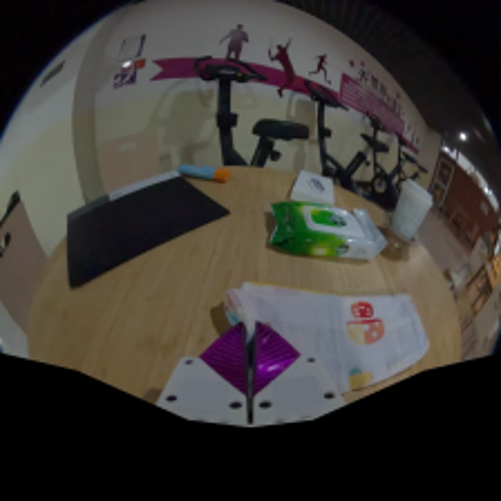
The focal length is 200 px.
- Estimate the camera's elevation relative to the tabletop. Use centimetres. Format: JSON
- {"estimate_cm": 20.3}
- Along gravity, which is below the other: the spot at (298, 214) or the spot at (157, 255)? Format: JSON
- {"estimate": "spot at (157, 255)"}
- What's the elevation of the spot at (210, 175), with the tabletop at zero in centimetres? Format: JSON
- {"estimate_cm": 1.6}
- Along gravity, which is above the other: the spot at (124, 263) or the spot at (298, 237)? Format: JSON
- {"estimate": "spot at (298, 237)"}
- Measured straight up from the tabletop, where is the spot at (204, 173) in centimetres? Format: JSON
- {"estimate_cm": 1.8}
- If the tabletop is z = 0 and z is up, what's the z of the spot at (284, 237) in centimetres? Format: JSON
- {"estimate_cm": 2.1}
